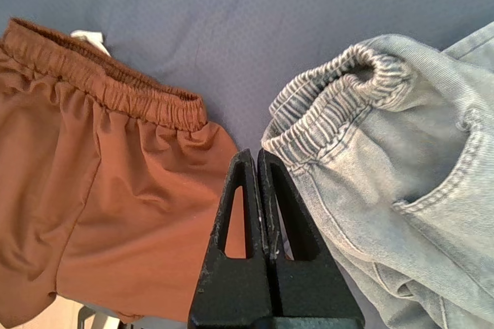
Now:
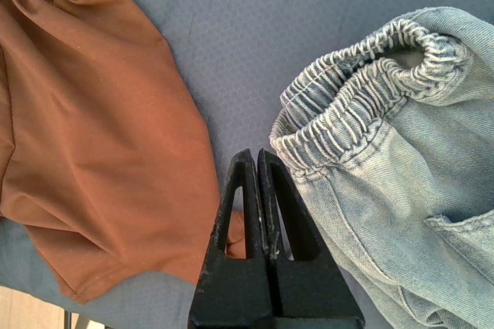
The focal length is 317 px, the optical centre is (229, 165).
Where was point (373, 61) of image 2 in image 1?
[340, 77]
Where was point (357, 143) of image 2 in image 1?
[330, 141]
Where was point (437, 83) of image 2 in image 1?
[390, 92]
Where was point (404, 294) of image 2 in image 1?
[378, 270]
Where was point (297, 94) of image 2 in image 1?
[282, 105]
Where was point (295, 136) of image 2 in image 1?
[280, 137]
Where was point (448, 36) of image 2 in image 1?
[394, 56]
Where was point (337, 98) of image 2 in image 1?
[312, 107]
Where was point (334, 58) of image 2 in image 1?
[309, 75]
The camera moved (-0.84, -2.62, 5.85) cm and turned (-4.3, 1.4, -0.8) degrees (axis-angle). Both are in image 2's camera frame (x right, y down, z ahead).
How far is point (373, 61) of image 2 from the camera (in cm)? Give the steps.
In image 1: (340, 77)
Lens distortion: small
With the camera's turn undone = (340, 77) rotated by (4.3, -1.4, 0.8) degrees = (335, 53)
Disparity in x = 335 - 373 = -38 px
Pixels from centre = 335 - 229 = 106 px
Depth = (focal length * move right - pixels from centre * move ahead) / disparity = (317 * (-0.84) - 106 * 5.85) / (-38) = (-266.28 - 620.1) / (-38) = -886.38 / (-38) = 23.3 cm
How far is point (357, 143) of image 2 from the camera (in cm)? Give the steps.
In image 1: (330, 141)
Lens distortion: small
With the camera's turn undone = (330, 141) rotated by (4.3, -1.4, 0.8) degrees = (323, 119)
Disparity in x = 323 - 357 = -34 px
Pixels from centre = 323 - 229 = 94 px
Depth = (focal length * move right - pixels from centre * move ahead) / disparity = (317 * (-0.84) - 94 * 5.85) / (-34) = (-266.28 - 549.9) / (-34) = -816.18 / (-34) = 24.0 cm
